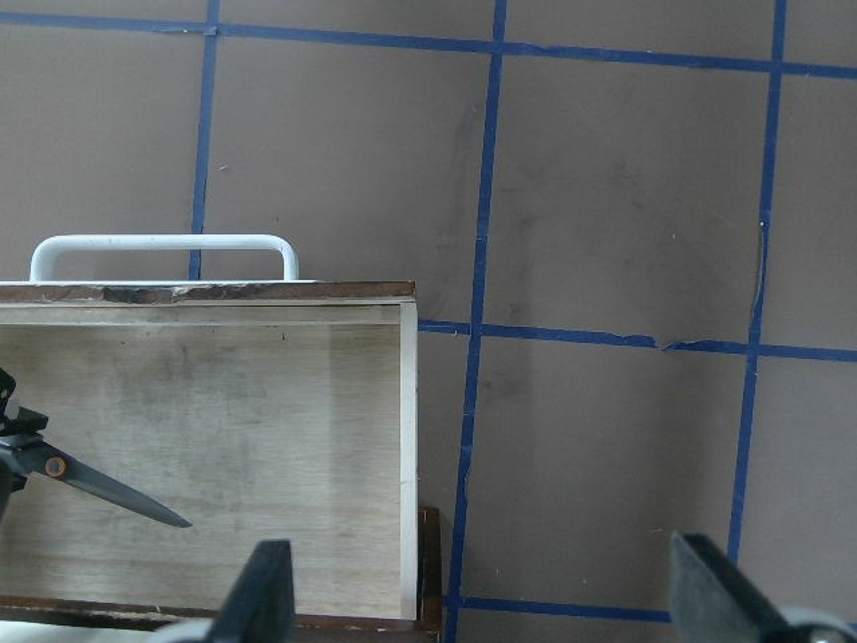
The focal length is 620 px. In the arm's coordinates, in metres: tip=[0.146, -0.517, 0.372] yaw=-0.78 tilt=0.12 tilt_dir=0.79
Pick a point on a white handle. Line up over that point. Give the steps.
White handle: at (55, 247)
Where the gripper would land: (450, 400)
Gap right in the image ≈ -0.245 m
Gap up in the image ≈ 0.116 m
Image right, in the arm's axes = (cos(yaw), sin(yaw)) = (cos(-0.78), sin(-0.78)) = (0.711, -0.703)
Image up, in the arm's axes = (-sin(yaw), cos(yaw)) = (0.703, 0.711)
Move = gap right × image right + gap up × image up = -0.245 × (0.711, -0.703) + 0.116 × (0.703, 0.711) = (-0.093, 0.255) m
Goal = tip + move = (0.146, -0.517) + (-0.093, 0.255) = (0.053, -0.262) m
Length of the move = √((-0.093)² + 0.255²) = 0.271 m
Already lined up (within 0.02 m)? 0.271 ≥ 0.02, so no
